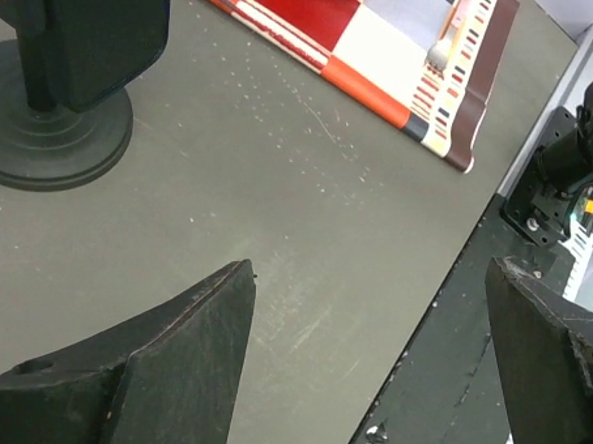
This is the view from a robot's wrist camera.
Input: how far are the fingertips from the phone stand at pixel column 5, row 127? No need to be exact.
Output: My estimate: 299 mm.
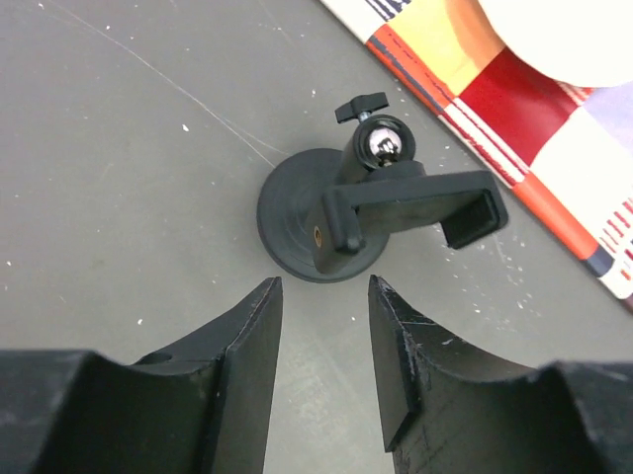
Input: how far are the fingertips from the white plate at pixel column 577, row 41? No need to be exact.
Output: My estimate: 374 mm.
